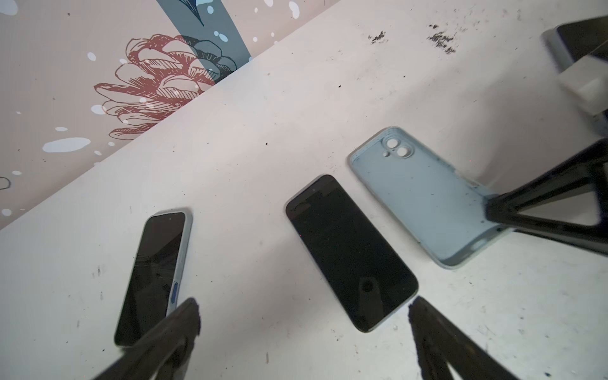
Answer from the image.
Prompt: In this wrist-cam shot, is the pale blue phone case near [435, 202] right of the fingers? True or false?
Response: true

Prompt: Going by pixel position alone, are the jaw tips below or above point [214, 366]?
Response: above

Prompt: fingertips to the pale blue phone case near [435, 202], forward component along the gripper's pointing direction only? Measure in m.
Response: 0.13 metres

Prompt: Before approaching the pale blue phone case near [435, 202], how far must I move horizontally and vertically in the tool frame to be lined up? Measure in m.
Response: 0.14 metres right; 0.03 metres down

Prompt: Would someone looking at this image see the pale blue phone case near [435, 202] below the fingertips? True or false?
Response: false

